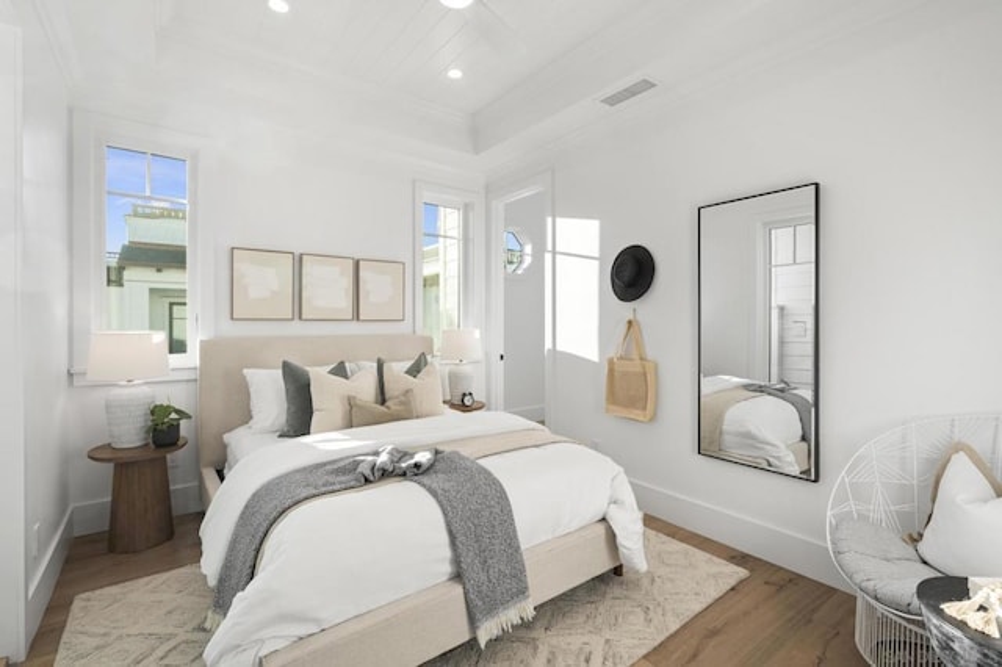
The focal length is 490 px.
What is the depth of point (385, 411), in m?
2.820
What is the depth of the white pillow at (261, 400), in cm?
306.4
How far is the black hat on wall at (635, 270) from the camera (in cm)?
335.0
